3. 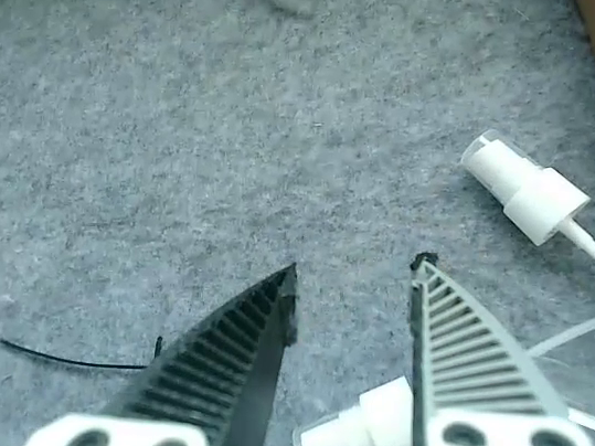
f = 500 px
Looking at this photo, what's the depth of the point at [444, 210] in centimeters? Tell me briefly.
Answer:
About 18.9 centimeters from the camera.
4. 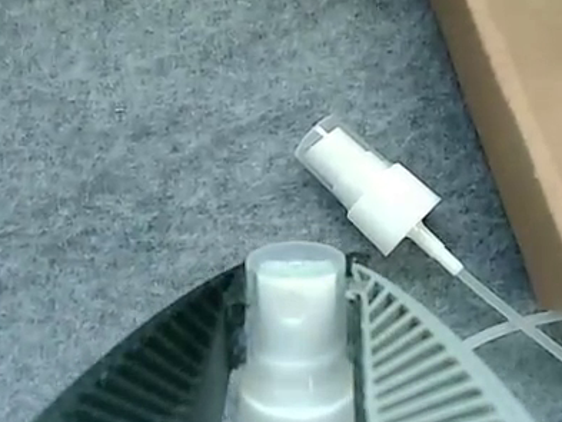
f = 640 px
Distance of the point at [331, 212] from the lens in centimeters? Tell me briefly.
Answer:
I'd say 19.8 centimeters.
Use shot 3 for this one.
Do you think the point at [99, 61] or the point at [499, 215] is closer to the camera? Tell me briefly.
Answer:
the point at [499, 215]
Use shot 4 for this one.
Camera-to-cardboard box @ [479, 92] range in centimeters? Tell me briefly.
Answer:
17.6 centimeters from the camera.
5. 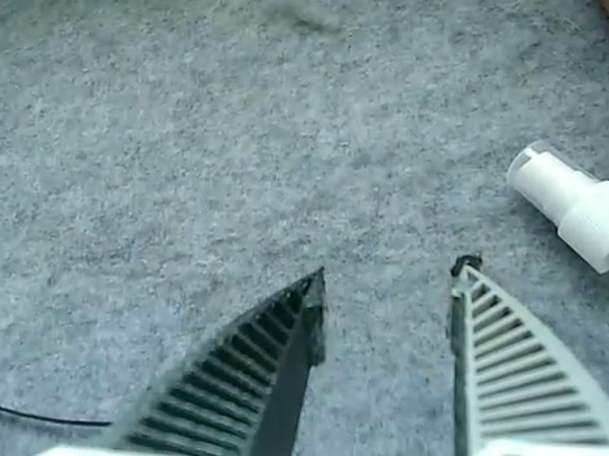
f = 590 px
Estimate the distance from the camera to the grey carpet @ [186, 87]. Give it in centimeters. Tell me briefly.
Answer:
About 25.1 centimeters.
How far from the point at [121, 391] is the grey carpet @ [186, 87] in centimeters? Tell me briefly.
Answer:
Close to 12.5 centimeters.
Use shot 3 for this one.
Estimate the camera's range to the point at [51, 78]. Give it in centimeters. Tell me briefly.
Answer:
Roughly 25.6 centimeters from the viewpoint.
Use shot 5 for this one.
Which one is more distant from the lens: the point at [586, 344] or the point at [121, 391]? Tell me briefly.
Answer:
That's the point at [121, 391].
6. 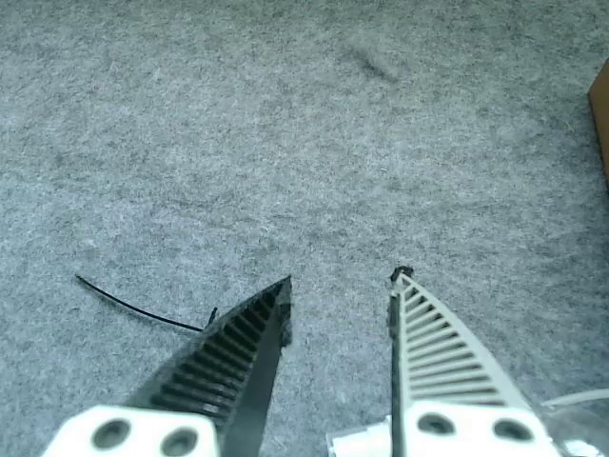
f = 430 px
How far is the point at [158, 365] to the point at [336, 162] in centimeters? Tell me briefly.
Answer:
Somewhere around 12.9 centimeters.
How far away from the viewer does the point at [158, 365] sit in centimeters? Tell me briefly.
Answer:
It's 19.0 centimeters away.
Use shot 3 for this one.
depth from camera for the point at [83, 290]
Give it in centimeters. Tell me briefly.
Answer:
21.4 centimeters from the camera.
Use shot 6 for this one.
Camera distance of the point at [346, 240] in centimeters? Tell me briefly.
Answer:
20.5 centimeters.
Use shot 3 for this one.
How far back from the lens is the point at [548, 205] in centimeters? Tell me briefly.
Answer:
16.2 centimeters or so.
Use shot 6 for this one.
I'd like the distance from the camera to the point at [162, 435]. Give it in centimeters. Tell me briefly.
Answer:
Roughly 7.3 centimeters from the viewpoint.
